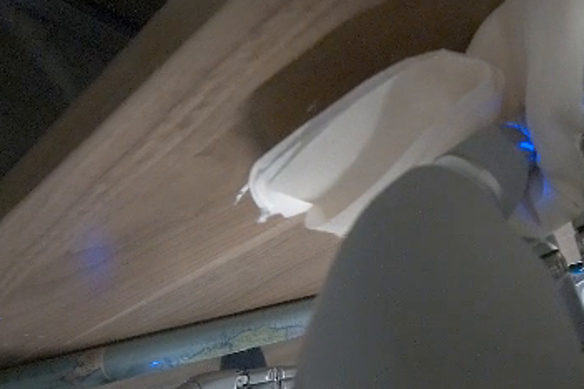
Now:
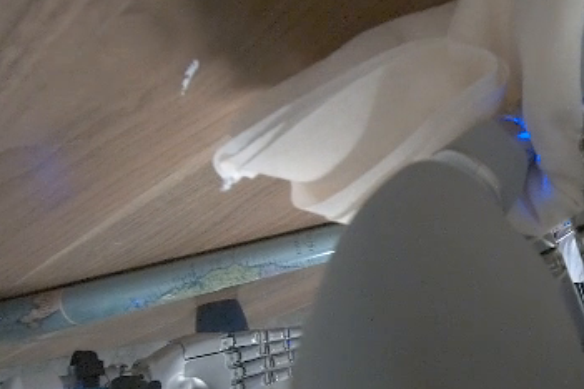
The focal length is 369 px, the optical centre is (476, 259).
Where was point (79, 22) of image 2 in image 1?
[158, 164]
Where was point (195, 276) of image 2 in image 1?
[226, 338]
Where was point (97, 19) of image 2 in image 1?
[174, 161]
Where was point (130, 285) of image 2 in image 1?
[166, 345]
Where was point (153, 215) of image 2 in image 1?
[195, 289]
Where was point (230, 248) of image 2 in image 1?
[260, 310]
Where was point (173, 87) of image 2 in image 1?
[228, 200]
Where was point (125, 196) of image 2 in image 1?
[173, 277]
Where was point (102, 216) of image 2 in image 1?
[150, 292]
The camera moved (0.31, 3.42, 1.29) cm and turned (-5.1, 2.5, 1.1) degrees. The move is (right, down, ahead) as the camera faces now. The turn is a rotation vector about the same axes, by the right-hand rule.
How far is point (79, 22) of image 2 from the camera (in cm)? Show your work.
Same point in image 1: (158, 164)
Lens distortion: small, but non-square pixels can throw off triangulation
Depth ~ 14.5 cm
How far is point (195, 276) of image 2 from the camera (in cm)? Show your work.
Same point in image 1: (226, 338)
Lens distortion: small, but non-square pixels can throw off triangulation
Depth ~ 40.6 cm
